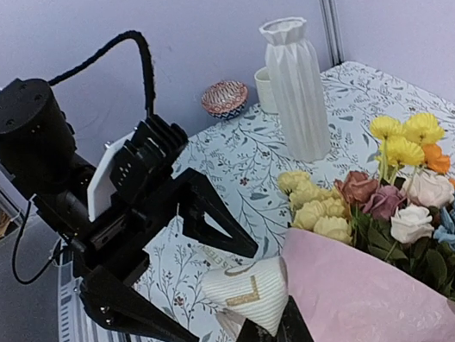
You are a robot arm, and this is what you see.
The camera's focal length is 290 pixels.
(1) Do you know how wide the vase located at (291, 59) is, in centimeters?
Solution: 7.5 centimeters or so.
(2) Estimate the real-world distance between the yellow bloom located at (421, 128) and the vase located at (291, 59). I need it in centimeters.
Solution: Estimated: 21.6 centimeters.
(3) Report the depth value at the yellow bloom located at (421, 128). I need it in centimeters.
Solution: I'd estimate 39.3 centimeters.
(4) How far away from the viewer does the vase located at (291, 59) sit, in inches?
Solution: Depth: 15.6 inches.
